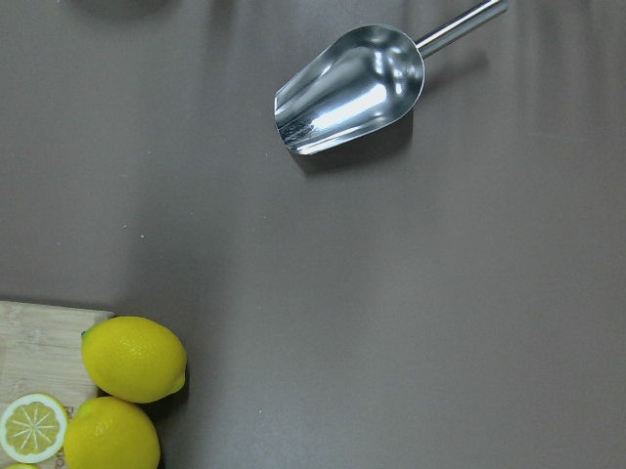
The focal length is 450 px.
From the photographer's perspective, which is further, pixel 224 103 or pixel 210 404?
pixel 224 103

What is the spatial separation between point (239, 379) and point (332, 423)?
0.095 meters

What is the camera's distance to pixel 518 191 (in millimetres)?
451

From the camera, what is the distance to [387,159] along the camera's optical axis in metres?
0.451

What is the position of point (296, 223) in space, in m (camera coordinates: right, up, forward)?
(-0.017, 0.010, 0.441)

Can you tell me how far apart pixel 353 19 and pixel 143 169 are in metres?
0.264

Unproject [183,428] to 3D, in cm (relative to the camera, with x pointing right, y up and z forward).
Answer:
(-12.0, -17.9, 41.4)

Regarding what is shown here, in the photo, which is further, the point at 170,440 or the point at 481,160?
the point at 481,160

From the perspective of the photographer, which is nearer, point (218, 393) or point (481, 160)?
point (218, 393)

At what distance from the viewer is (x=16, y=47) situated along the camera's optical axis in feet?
1.490

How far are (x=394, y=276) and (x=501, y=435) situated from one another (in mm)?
178

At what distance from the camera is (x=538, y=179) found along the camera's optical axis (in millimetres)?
453

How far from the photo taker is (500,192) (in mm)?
450

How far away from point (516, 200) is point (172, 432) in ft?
1.300

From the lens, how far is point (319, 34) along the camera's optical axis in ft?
1.526

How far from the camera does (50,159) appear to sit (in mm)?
441

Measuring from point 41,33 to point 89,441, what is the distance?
15.48 inches

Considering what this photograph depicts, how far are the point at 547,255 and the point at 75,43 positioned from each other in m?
0.517

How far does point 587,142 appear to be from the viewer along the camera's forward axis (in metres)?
0.459

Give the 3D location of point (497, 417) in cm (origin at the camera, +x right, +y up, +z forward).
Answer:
(17.2, -17.4, 42.4)

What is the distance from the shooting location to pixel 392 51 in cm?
42.6
